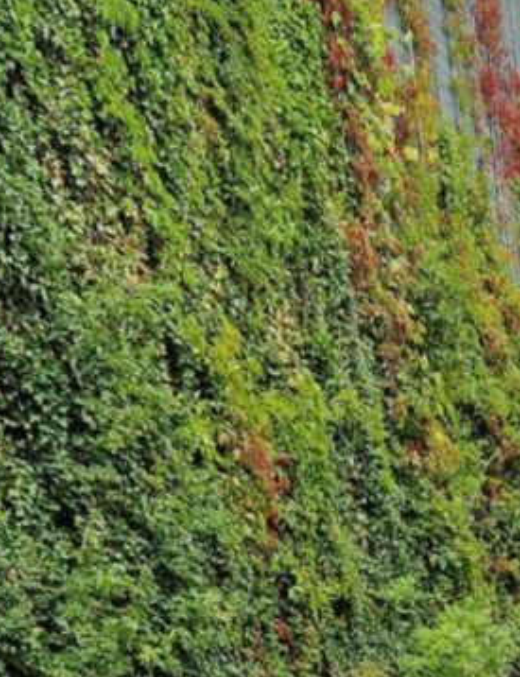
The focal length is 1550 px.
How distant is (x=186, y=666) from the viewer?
9223 millimetres

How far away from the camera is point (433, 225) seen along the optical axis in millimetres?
16564

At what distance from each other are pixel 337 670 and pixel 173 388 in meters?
2.72

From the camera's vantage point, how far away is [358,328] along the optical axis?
13.9m

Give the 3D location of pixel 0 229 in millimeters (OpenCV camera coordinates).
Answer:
(-1451, -611, 8764)

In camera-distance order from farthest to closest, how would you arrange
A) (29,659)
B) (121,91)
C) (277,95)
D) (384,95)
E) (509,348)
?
(509,348)
(384,95)
(277,95)
(121,91)
(29,659)

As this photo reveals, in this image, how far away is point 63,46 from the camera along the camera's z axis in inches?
387

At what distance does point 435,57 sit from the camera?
18353 mm

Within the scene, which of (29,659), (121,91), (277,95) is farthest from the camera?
(277,95)

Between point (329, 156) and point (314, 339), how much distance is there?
212 centimetres

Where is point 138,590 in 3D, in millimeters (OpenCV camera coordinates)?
(-671, 1403, 8699)

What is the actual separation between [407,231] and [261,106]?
11.8 ft

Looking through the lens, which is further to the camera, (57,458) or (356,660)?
(356,660)

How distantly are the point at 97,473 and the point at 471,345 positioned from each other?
837 centimetres

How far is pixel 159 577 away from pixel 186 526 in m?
0.46

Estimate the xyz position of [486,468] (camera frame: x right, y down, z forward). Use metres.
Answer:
(2.39, 1.37, 16.30)

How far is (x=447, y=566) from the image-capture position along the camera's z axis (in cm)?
1435

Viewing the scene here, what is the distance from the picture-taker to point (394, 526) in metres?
13.5

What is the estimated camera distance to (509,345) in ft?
60.3

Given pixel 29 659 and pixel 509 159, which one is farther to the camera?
pixel 509 159

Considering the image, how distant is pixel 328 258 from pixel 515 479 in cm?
461

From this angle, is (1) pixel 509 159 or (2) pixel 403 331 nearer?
(2) pixel 403 331

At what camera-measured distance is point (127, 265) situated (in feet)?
32.7
